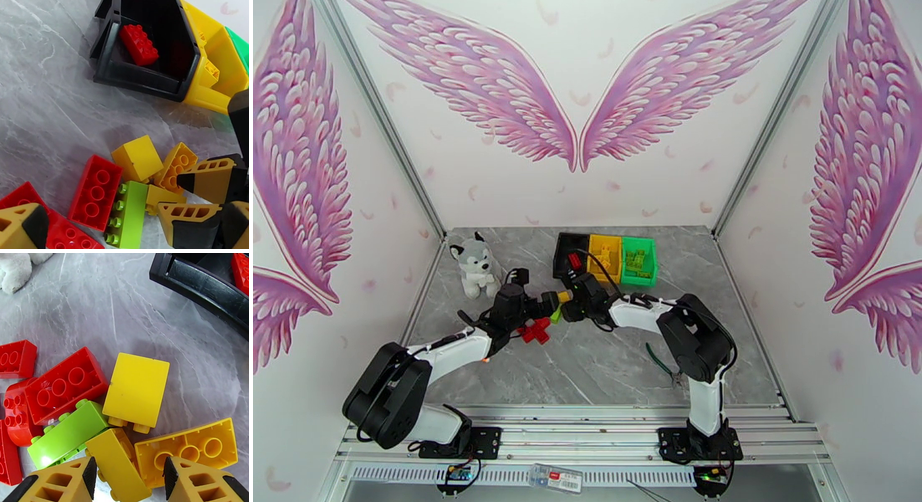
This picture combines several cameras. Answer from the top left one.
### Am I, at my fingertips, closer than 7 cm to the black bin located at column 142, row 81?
nope

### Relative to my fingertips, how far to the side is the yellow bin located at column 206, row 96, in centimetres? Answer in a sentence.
The side-to-side move that centers the gripper on the yellow bin located at column 206, row 96 is 9.5 cm right.

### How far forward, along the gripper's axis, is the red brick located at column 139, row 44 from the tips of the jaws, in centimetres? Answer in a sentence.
Projected onto the approach axis, the distance from the fingertips to the red brick located at column 139, row 44 comes to 23.6 cm.

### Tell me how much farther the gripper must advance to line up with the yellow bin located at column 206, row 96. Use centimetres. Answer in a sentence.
Only counting the approach direction, the yellow bin located at column 206, row 96 is forward of the fingertip plane by 20.0 cm.

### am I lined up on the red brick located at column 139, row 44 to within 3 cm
nope

